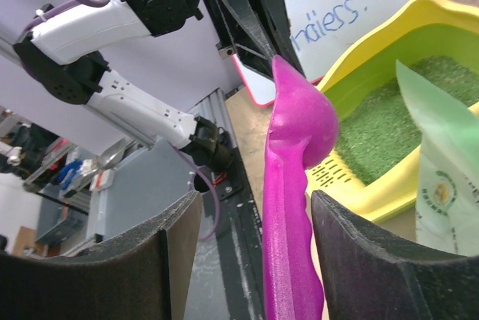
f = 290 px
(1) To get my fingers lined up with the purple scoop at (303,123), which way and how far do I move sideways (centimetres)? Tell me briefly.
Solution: Best guess: 2.8 cm right.
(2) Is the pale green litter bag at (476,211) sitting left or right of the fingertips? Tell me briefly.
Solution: From what I can see, right.
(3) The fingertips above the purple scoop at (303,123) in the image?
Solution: No.
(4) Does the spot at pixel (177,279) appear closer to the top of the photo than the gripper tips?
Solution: No.
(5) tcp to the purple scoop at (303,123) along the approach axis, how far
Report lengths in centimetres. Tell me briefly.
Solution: 4.1 cm along the approach axis.
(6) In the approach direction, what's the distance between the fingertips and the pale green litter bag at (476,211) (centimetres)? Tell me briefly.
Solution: 3.5 cm from the fingertips.
